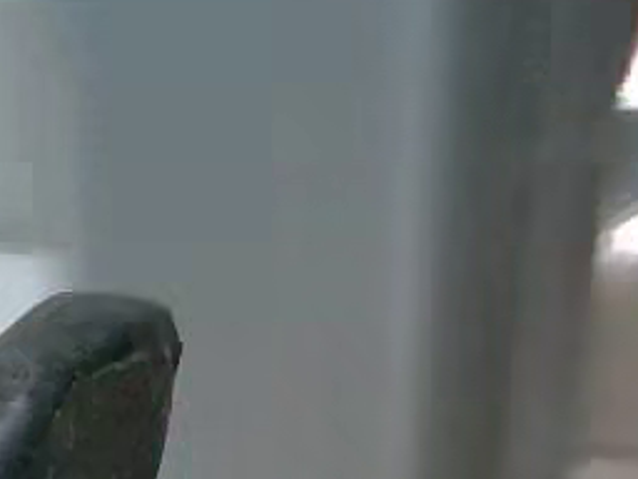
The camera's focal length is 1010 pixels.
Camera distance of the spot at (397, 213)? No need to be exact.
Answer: 20 centimeters
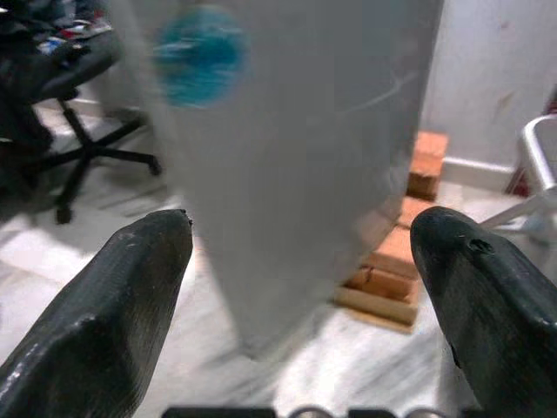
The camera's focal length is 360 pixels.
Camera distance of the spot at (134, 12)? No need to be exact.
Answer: 23 centimeters
